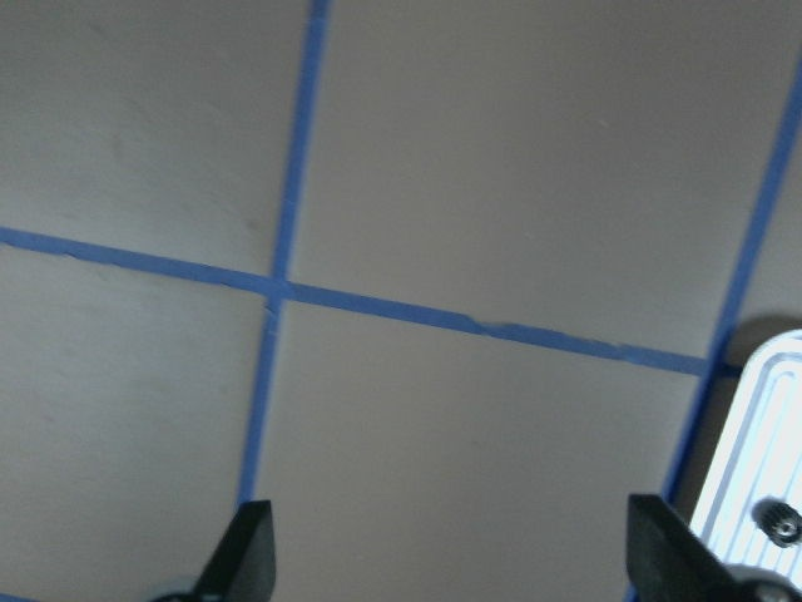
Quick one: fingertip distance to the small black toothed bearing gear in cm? ~26.4 centimeters
